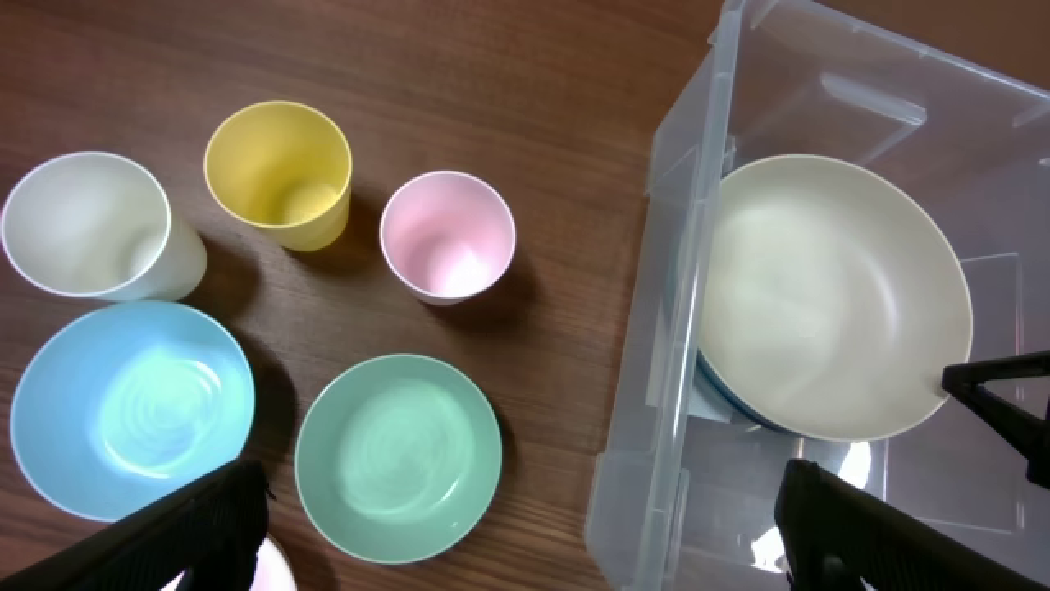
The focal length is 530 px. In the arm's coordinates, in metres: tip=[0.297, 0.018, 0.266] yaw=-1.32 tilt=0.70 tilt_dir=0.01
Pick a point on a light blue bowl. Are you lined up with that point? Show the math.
Light blue bowl: pixel (133, 409)
Going straight down, the gripper lands at: (445, 432)
Offset right in the picture ≈ -0.192 m
Offset up in the picture ≈ 0.013 m
Picture right, in the arm's axes = (cos(yaw), sin(yaw)) = (cos(-1.32), sin(-1.32)) = (0.248, -0.969)
Picture up, in the arm's axes = (-sin(yaw), cos(yaw)) = (0.969, 0.248)
Move = offset right * picture right + offset up * picture up = -0.192 * (0.248, -0.969) + 0.013 * (0.969, 0.248) = (-0.035, 0.189) m
Target = tip + move = (0.297, 0.018) + (-0.035, 0.189) = (0.262, 0.207) m
Distance to move = sqrt((-0.035)^2 + 0.189^2) = 0.192 m
Lined up (within 0.02 m)? 0.192 >= 0.02, so no
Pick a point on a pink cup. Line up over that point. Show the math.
Pink cup: pixel (447, 227)
Going straight down, the gripper lands at: (445, 432)
Offset right in the picture ≈ -0.004 m
Offset up in the picture ≈ 0.140 m
Picture right, in the arm's axes = (cos(yaw), sin(yaw)) = (cos(-1.32), sin(-1.32)) = (0.248, -0.969)
Picture up, in the arm's axes = (-sin(yaw), cos(yaw)) = (0.969, 0.248)
Move = offset right * picture right + offset up * picture up = -0.004 * (0.248, -0.969) + 0.140 * (0.969, 0.248) = (0.135, 0.039) m
Target = tip + move = (0.297, 0.018) + (0.135, 0.039) = (0.432, 0.057) m
Distance to move = sqrt(0.135^2 + 0.039^2) = 0.141 m
Lined up to begin with (within 0.02 m)? 0.141 >= 0.02, so no
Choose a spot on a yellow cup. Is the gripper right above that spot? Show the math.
Yellow cup: pixel (279, 163)
Going straight down, the gripper lands at: (445, 432)
Offset right in the picture ≈ -0.115 m
Offset up in the picture ≈ 0.171 m
Picture right, in the arm's axes = (cos(yaw), sin(yaw)) = (cos(-1.32), sin(-1.32)) = (0.248, -0.969)
Picture up, in the arm's axes = (-sin(yaw), cos(yaw)) = (0.969, 0.248)
Move = offset right * picture right + offset up * picture up = -0.115 * (0.248, -0.969) + 0.171 * (0.969, 0.248) = (0.137, 0.154) m
Target = tip + move = (0.297, 0.018) + (0.137, 0.154) = (0.434, 0.172) m
Distance to move = sqrt(0.137^2 + 0.154^2) = 0.206 m
Lined up (within 0.02 m)? 0.206 >= 0.02, so no
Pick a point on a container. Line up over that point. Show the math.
Container: pixel (811, 84)
Going straight down, the gripper lands at: (445, 432)
Offset right in the picture ≈ 0.245 m
Offset up in the picture ≈ 0.242 m
Picture right, in the arm's axes = (cos(yaw), sin(yaw)) = (cos(-1.32), sin(-1.32)) = (0.248, -0.969)
Picture up, in the arm's axes = (-sin(yaw), cos(yaw)) = (0.969, 0.248)
Move = offset right * picture right + offset up * picture up = 0.245 * (0.248, -0.969) + 0.242 * (0.969, 0.248) = (0.295, -0.177) m
Target = tip + move = (0.297, 0.018) + (0.295, -0.177) = (0.592, -0.159) m
Distance to move = sqrt(0.295^2 + (-0.177)^2) = 0.344 m
Lined up to begin with (within 0.02 m)? 0.344 >= 0.02, so no
